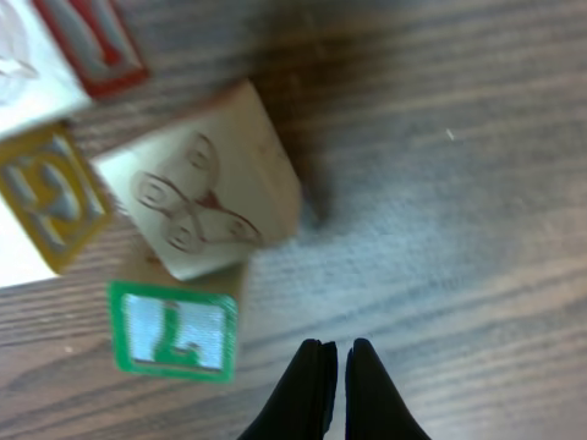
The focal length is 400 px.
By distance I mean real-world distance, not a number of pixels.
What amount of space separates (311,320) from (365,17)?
9.1 centimetres

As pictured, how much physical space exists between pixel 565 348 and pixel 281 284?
104mm

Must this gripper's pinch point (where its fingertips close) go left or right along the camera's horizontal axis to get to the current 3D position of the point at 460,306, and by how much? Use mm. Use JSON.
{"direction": "right", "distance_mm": 48}

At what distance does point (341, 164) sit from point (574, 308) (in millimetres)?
94

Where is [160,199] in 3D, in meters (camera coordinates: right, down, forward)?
(-0.026, -0.004, 0.080)

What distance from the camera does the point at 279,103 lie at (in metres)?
0.100

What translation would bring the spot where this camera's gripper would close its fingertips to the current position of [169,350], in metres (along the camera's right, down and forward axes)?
(-0.037, -0.002, 0.004)

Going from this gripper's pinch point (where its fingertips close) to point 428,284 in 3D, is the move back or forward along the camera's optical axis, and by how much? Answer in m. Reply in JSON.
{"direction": "forward", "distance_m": 0.028}

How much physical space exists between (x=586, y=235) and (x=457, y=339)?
5.3 cm

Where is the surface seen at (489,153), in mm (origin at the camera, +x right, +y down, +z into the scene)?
(52, -18, 102)

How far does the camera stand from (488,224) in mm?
112

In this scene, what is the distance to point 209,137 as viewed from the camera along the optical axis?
7.4cm

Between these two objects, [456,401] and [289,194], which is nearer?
[289,194]

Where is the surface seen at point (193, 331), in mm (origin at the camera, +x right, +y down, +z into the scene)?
(-23, 26, 96)

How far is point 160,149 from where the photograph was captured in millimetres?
76

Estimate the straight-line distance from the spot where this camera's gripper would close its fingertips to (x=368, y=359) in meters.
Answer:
0.019

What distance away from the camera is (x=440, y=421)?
15.3 centimetres

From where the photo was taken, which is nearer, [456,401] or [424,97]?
[424,97]

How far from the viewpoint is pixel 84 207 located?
10.7 cm

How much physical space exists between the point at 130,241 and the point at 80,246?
2.1cm

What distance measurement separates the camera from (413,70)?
0.094 metres

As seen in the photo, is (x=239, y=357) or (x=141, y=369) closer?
(x=141, y=369)

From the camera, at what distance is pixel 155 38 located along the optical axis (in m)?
0.095

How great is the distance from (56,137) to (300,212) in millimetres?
64

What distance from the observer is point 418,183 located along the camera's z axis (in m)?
0.107
